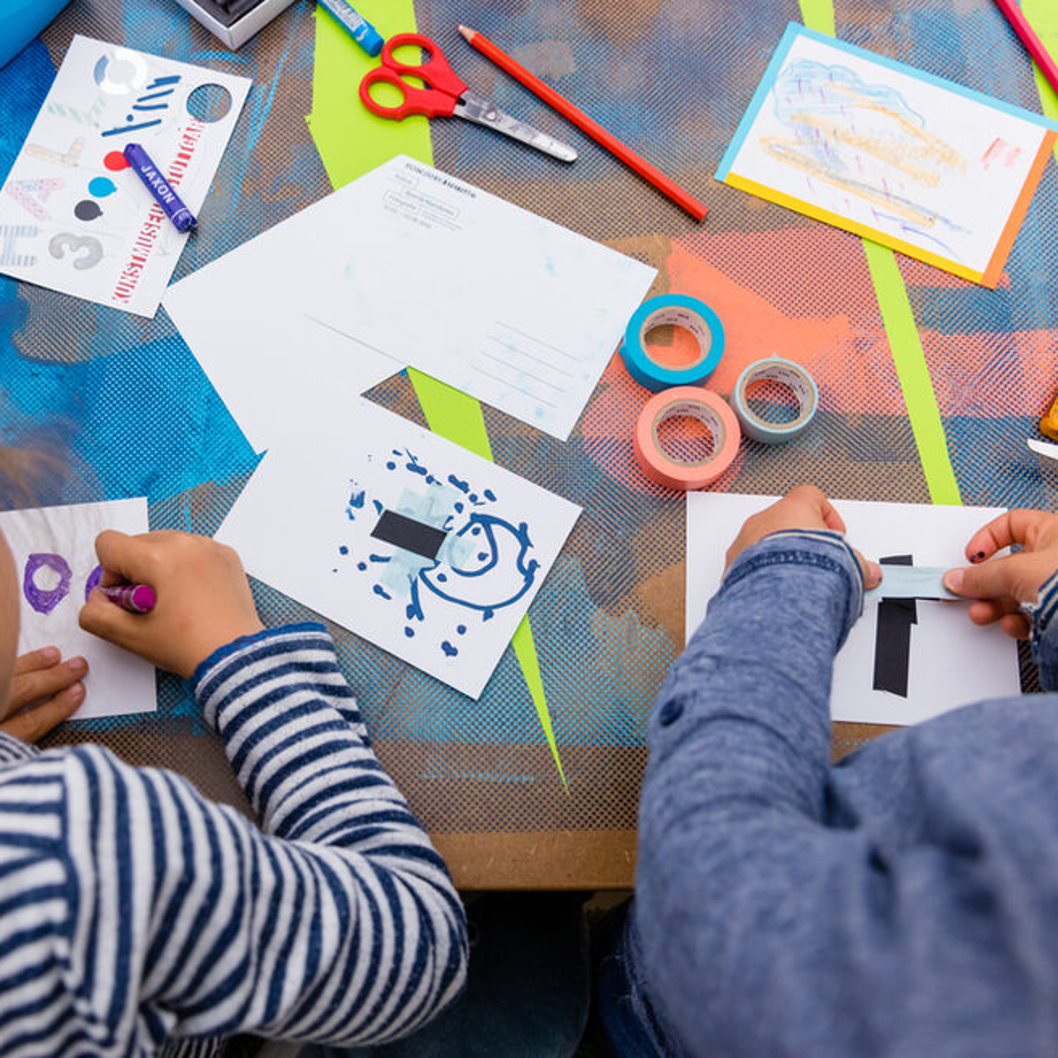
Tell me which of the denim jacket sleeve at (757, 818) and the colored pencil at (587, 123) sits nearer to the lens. the denim jacket sleeve
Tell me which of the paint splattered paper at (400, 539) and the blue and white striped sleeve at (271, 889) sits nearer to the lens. the blue and white striped sleeve
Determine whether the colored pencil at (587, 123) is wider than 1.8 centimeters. no
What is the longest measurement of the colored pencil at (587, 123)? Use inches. 6.7 inches
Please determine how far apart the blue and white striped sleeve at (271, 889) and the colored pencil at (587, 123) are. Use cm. 43.9 centimeters
